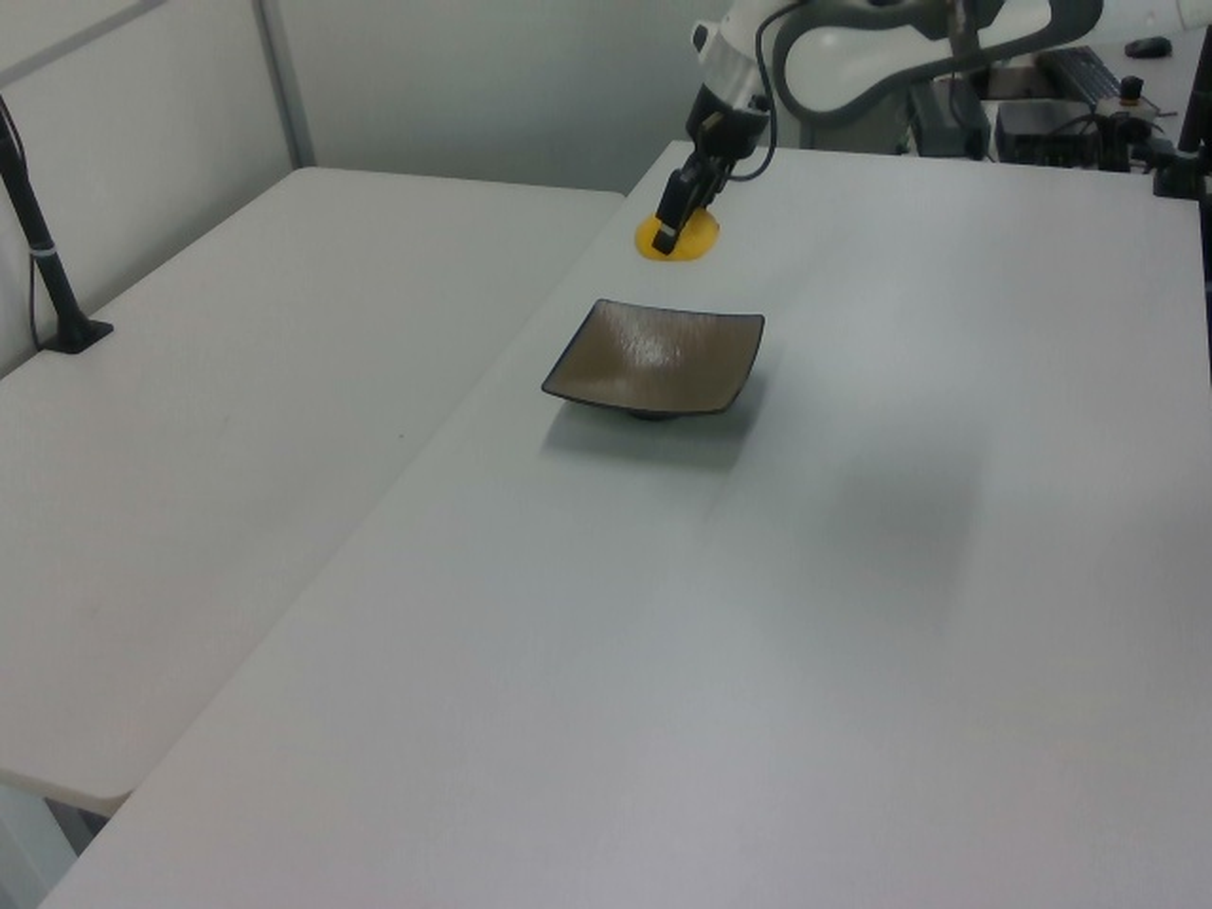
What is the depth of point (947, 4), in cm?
90.3
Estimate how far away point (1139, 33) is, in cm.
90.2
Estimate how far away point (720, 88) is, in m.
1.093
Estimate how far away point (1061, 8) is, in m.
0.875
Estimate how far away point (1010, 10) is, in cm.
88.7
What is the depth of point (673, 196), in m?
1.149
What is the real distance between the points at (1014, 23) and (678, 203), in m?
0.365
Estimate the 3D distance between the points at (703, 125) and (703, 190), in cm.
6.9
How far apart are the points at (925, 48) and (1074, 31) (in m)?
0.111
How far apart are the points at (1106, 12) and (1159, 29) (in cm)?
5.3
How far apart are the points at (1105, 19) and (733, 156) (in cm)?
36.3
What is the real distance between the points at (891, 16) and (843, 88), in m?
0.065
